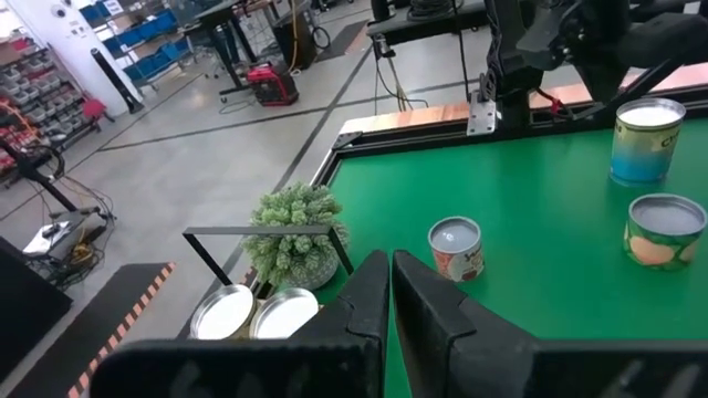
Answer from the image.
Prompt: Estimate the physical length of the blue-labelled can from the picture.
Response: roughly 112 millimetres

